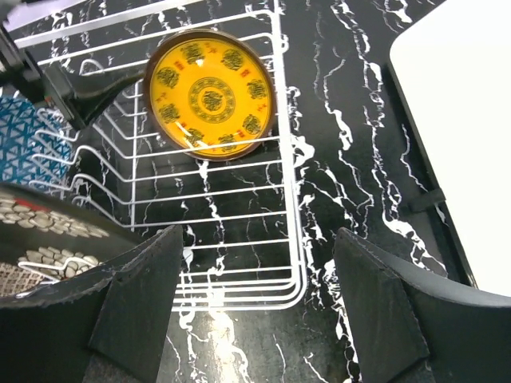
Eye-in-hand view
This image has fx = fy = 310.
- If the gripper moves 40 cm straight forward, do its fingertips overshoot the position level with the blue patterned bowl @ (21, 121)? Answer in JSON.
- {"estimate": true}
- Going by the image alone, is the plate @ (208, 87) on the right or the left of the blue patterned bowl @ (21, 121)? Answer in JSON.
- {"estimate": "right"}
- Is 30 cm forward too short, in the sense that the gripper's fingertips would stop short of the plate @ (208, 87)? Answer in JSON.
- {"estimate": false}
